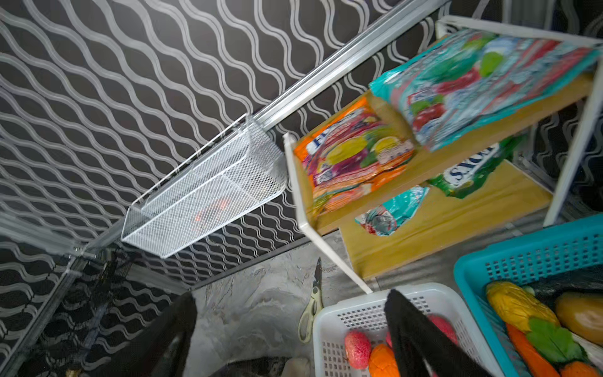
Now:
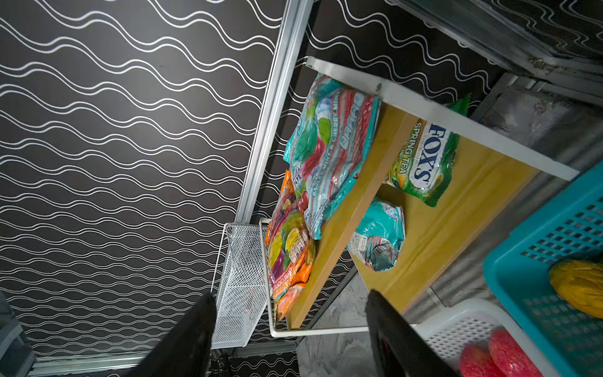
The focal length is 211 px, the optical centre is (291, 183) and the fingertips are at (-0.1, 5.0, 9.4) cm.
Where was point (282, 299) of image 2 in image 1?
[338, 195]
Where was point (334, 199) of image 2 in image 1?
[481, 119]
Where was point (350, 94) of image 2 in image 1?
[553, 41]
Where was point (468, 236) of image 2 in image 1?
[467, 234]
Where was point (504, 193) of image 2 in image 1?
[511, 214]
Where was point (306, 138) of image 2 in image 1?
[449, 66]
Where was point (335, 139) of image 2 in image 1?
[503, 74]
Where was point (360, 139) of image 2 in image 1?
[550, 78]
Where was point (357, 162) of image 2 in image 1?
[534, 96]
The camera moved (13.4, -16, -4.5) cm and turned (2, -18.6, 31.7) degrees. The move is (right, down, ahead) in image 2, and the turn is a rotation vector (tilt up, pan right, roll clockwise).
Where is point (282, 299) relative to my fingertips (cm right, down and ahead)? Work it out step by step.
Same point in image 1: (338, 195)
Lens distortion: small
With the camera's turn undone = (338, 195) rotated by (-2, 18.6, -31.7) degrees = (416, 154)
Parallax in y = 154 - 299 = -145 px
Pixels from centre = 154 - 183 = -29 px
Depth = (focal length × move down - pixels from centre × move ahead) / parallax = (211 × (-16) - (-29) × (-4.5)) / (-145) = (-3376 - 130.5) / (-145) = -3506.5 / (-145) = 24.2 cm
Right of the camera ≈ -1.1 cm
Down from the camera ≈ 12.5 cm
From the fingertips = (right, down, depth) - fingertips = (-1.1, 12.5, 24.2) - (-0.1, 5.0, 9.4) = (-1.0, 7.5, 14.8) cm
Between the fingers? no
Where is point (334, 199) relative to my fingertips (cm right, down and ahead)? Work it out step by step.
Same point in image 1: (481, 119)
Lens distortion: small
With the camera's turn undone = (481, 119) rotated by (-2, 18.6, -31.7) degrees = (548, -46)
Parallax in y = -46 - 199 = -245 px
Pixels from centre = -46 - 183 = -229 px
Depth = (focal length × move down - pixels from centre × move ahead) / parallax = (211 × (-16) - (-229) × (-4.5)) / (-245) = (-3376 - 1030.5) / (-245) = -4406.5 / (-245) = 18.0 cm
Right of the camera = (x - centre x) × depth / focal length = (334 - 291) × 18.0 / 211 = 3.7 cm
Down from the camera = (y - centre y) × depth / focal length = (199 - 183) × 18.0 / 211 = 1.4 cm
From the fingertips = (right, down, depth) - fingertips = (3.7, 1.4, 18.0) - (-0.1, 5.0, 9.4) = (3.8, -3.6, 8.6) cm
Between the fingers? no
